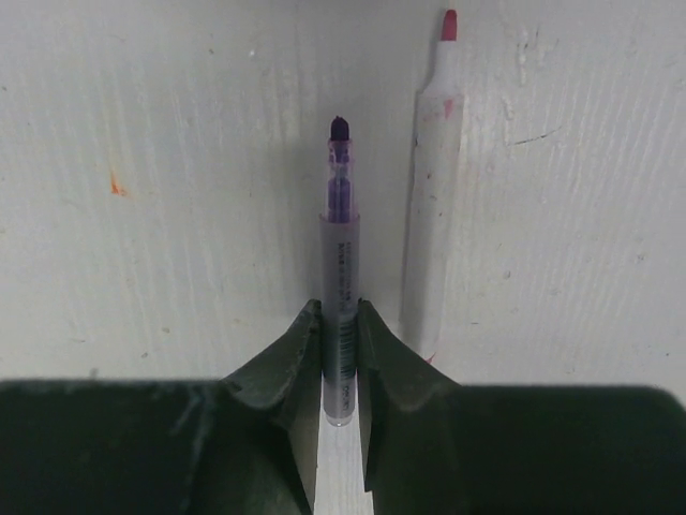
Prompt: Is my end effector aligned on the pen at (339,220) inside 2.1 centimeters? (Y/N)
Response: N

